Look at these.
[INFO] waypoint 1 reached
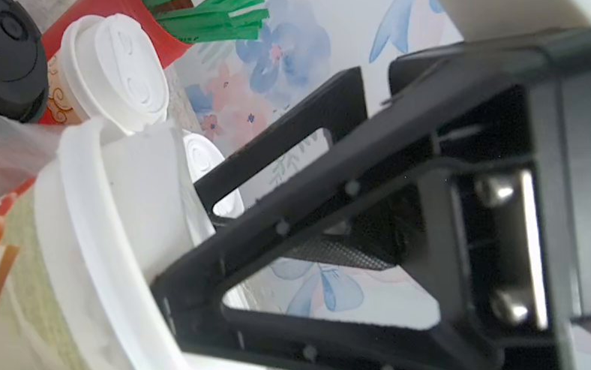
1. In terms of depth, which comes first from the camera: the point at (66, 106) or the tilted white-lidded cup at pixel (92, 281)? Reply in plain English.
Of the two, the point at (66, 106) and the tilted white-lidded cup at pixel (92, 281), the one nearest the camera is the tilted white-lidded cup at pixel (92, 281).
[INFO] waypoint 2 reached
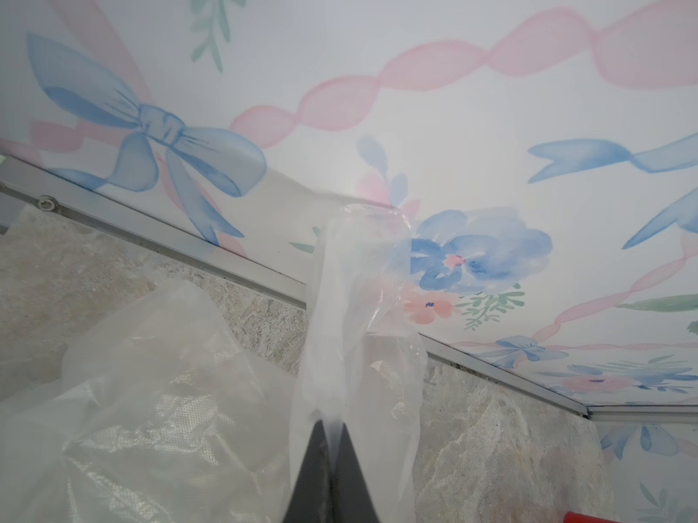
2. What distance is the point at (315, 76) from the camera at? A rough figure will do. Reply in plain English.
From the viewpoint of this photo, the point at (315, 76) is 16 centimeters away.
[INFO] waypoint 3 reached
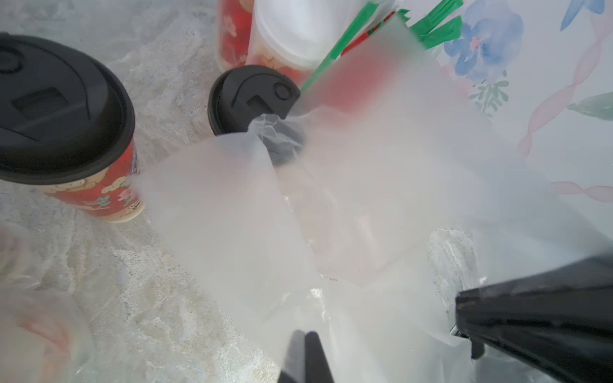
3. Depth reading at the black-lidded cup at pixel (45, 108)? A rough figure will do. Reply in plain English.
The depth at the black-lidded cup at pixel (45, 108) is 14 centimeters.
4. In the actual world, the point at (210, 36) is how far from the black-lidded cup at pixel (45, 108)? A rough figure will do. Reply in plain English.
The vector from the point at (210, 36) to the black-lidded cup at pixel (45, 108) has a length of 33 centimeters.
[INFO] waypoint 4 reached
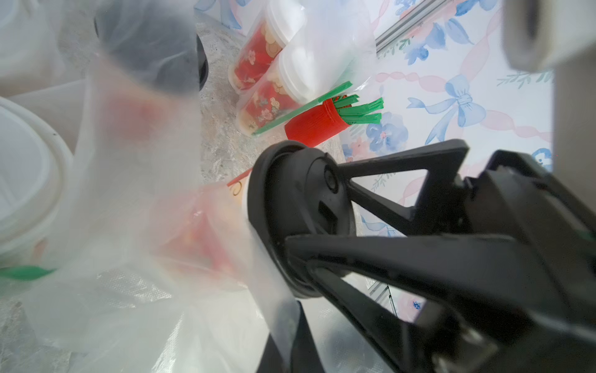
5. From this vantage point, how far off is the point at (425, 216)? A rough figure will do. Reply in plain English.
Seen from the camera, the point at (425, 216) lies at a depth of 12 centimeters.
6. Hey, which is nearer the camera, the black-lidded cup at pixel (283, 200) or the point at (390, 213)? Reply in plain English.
Weighing the black-lidded cup at pixel (283, 200) against the point at (390, 213) for camera distance, the nearer is the black-lidded cup at pixel (283, 200).
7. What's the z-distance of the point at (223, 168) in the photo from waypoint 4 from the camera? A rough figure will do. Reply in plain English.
The estimated depth of the point at (223, 168) in the photo from waypoint 4 from the camera is 39 centimeters.
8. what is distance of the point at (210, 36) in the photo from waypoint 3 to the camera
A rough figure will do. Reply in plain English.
The point at (210, 36) in the photo from waypoint 3 appears at a camera distance of 41 centimeters.
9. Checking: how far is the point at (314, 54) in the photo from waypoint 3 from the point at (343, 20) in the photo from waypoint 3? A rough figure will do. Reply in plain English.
A straight line from the point at (314, 54) in the photo from waypoint 3 to the point at (343, 20) in the photo from waypoint 3 would be 4 centimeters long.
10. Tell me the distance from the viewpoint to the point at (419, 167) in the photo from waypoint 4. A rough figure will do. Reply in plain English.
The distance from the camera to the point at (419, 167) in the photo from waypoint 4 comes out to 11 centimeters.
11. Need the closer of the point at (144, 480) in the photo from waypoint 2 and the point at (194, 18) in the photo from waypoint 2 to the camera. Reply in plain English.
Between the point at (194, 18) in the photo from waypoint 2 and the point at (144, 480) in the photo from waypoint 2, the nearer to the camera turns out to be the point at (194, 18) in the photo from waypoint 2.
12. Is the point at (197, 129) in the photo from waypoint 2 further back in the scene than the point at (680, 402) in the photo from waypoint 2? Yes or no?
No.
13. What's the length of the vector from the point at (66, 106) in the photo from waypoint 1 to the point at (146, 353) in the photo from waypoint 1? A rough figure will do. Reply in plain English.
The point at (146, 353) in the photo from waypoint 1 lies at a distance from the point at (66, 106) in the photo from waypoint 1 of about 24 centimeters.
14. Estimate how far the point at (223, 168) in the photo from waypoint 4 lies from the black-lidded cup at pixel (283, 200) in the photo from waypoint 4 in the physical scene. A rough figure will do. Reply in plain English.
distance from the black-lidded cup at pixel (283, 200) in the photo from waypoint 4 to the point at (223, 168) in the photo from waypoint 4 is roughly 32 centimeters
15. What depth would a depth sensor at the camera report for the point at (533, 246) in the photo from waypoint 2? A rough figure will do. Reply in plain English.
The point at (533, 246) in the photo from waypoint 2 appears at a camera distance of 27 centimeters.
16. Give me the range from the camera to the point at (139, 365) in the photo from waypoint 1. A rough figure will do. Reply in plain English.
The point at (139, 365) in the photo from waypoint 1 is at a depth of 10 centimeters.
